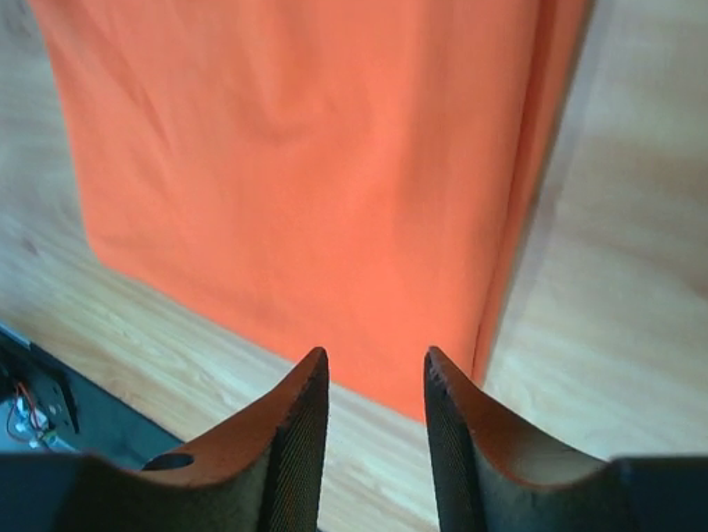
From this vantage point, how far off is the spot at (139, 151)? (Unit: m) Approximately 0.253 m.
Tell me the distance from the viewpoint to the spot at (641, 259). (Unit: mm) Roughly 161 mm.
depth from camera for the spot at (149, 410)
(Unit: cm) About 41.0 cm from the camera.
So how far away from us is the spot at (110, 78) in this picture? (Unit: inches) The depth is 9.6 in.
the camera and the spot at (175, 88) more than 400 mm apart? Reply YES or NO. NO
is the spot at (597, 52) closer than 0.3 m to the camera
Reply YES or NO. YES
